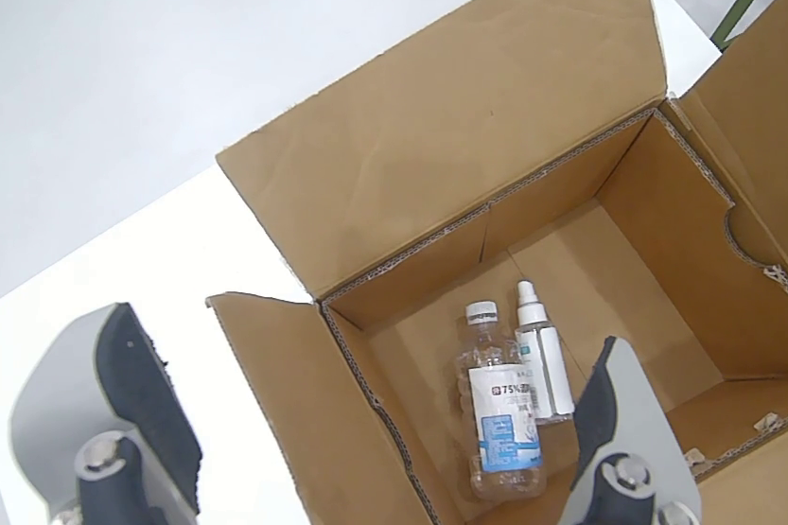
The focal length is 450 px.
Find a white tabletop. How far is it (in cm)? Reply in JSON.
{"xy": [98, 287], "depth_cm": 55.7}
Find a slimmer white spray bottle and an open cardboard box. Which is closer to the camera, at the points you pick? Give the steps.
Slimmer white spray bottle: at (544, 357), depth ≈ 42.6 cm
Open cardboard box: at (734, 272), depth ≈ 34.0 cm
Compare the depths: 34.0 < 42.6
Closer: open cardboard box
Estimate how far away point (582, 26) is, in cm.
29.1
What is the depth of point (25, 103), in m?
1.411
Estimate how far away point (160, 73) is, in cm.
134.9
